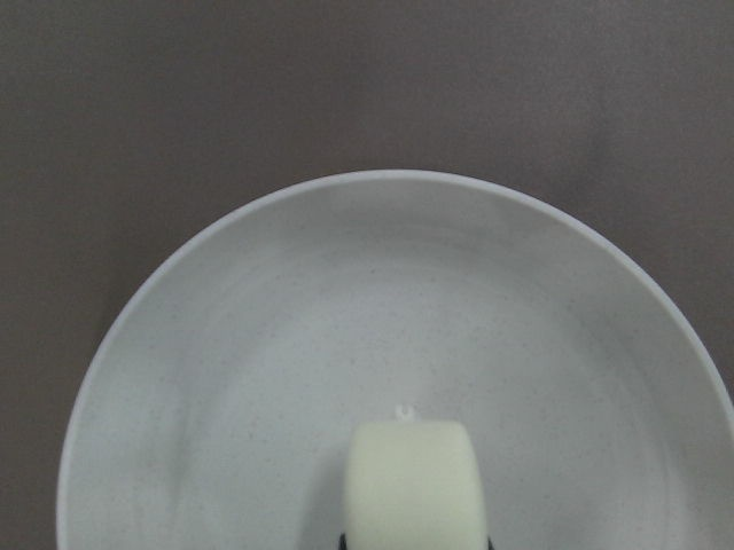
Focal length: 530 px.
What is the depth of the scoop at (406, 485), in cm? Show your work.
Physical size: about 3.2 cm
Edge pixels: (345, 485), (481, 485)
Size in pixels = 481 - 345 = 136 px
Distance from the camera = focal length * physical size / size in pixels = 530 * 3.2 / 136 = 12.5 cm
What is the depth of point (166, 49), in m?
0.196
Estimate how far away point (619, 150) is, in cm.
18.3
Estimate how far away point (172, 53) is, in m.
0.196
